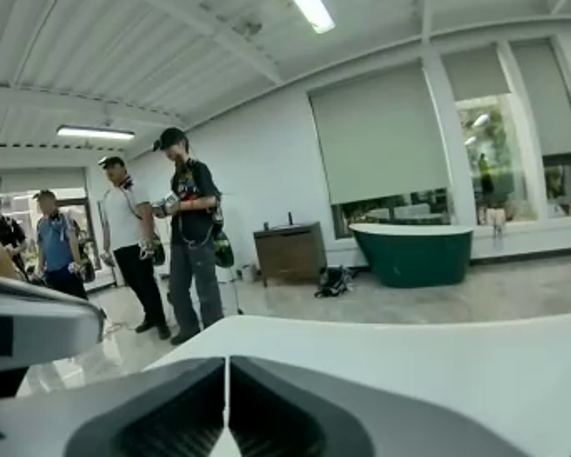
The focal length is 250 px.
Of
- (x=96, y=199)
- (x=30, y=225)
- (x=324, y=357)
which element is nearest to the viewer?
(x=324, y=357)

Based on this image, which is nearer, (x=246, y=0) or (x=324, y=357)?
(x=324, y=357)

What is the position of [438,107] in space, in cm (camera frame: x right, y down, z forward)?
(184.9, -139.5, 272.6)

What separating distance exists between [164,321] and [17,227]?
1.836 meters

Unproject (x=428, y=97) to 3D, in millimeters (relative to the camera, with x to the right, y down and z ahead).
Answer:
(1794, -1564, 2815)

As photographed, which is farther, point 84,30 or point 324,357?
point 84,30

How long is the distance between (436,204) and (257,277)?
2541 mm

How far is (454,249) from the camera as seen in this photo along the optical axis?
2.281 m

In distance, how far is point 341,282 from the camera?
106.72 inches

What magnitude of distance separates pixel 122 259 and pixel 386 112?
344.7 centimetres

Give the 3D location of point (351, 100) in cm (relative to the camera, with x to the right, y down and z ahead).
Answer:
(90.2, -164.3, 313.9)

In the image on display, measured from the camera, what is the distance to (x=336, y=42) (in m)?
2.700

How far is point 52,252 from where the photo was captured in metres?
1.821

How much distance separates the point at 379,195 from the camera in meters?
3.244

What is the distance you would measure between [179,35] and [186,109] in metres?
1.689

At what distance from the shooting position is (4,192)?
8.202 feet

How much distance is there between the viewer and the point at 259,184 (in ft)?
12.125

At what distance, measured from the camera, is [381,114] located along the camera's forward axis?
3051mm

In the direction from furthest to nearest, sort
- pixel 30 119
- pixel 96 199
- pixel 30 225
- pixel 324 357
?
1. pixel 96 199
2. pixel 30 225
3. pixel 30 119
4. pixel 324 357

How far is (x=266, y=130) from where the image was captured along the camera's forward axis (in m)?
3.540

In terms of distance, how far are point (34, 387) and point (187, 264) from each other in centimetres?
159.6

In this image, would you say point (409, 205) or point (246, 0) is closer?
point (246, 0)

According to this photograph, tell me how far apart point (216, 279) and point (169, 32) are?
2285 mm
